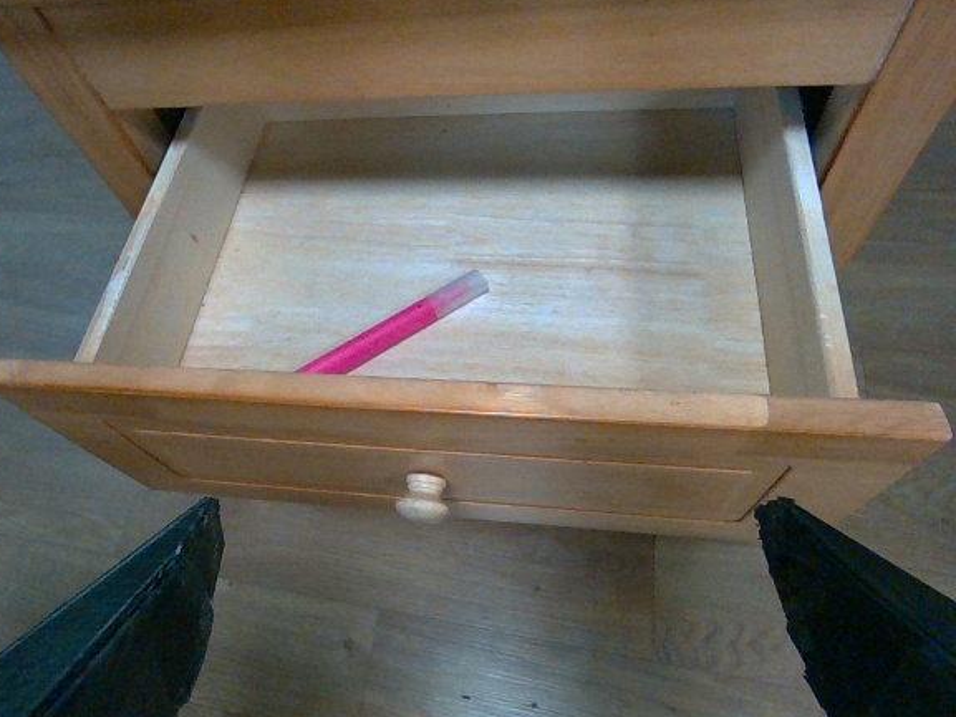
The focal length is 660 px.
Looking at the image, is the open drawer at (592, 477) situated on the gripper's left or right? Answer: right
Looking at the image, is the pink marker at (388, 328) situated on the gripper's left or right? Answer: left
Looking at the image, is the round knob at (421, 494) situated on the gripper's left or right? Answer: left
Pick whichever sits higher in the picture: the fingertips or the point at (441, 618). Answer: the fingertips
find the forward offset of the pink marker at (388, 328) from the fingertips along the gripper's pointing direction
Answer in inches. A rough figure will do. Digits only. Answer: 10
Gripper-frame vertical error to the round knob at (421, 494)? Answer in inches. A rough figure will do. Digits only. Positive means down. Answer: 5
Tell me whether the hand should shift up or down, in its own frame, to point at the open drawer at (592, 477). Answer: down
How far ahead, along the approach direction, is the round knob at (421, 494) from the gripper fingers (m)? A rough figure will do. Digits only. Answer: 0.15
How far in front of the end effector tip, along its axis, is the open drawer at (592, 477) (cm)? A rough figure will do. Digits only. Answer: 14
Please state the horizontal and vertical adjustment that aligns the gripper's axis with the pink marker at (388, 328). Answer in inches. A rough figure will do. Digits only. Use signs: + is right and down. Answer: [-1, 4]
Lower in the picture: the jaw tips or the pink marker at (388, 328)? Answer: the jaw tips
